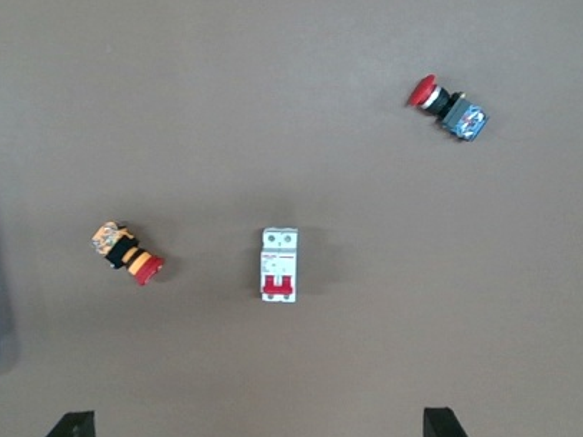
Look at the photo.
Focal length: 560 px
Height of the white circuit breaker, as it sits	6.7 cm
